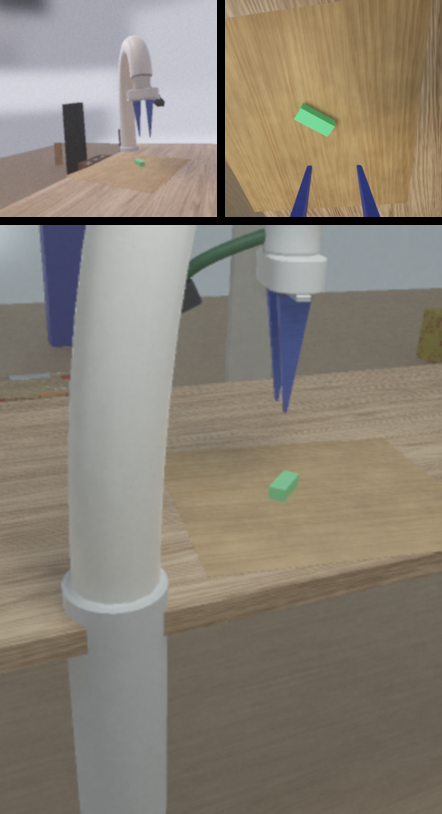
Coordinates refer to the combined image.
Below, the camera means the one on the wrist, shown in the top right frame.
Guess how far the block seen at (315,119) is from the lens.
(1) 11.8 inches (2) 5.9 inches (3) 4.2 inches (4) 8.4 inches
4
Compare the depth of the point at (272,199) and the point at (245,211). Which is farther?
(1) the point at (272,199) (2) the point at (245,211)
2
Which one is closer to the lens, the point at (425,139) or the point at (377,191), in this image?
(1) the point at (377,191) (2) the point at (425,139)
2
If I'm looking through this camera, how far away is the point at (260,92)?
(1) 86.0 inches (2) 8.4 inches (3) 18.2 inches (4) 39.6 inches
2
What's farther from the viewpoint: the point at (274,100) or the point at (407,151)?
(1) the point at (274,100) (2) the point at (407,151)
2
